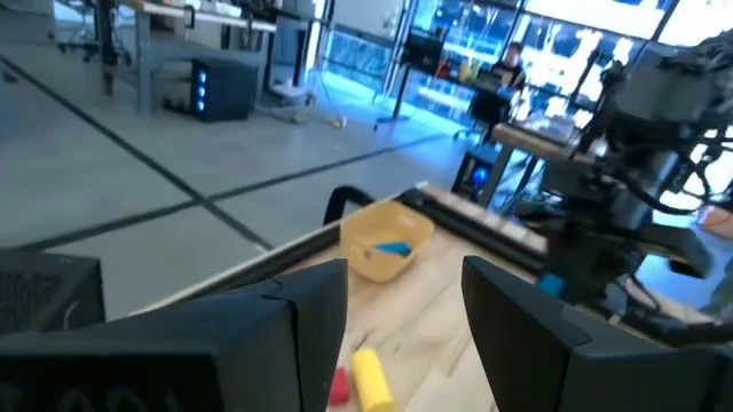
Question: Give the lateral move that would center the gripper on the yellow cylinder at column 372, row 388. [m] Number only. Use signs: + is left.
Answer: +0.008

Question: How far past the fingertips, in the pointing direction, is the yellow cylinder at column 372, row 388, in m? Number only.
Answer: 0.172

Question: wrist cam says up or down from the tool axis for the yellow cylinder at column 372, row 388?
Answer: down

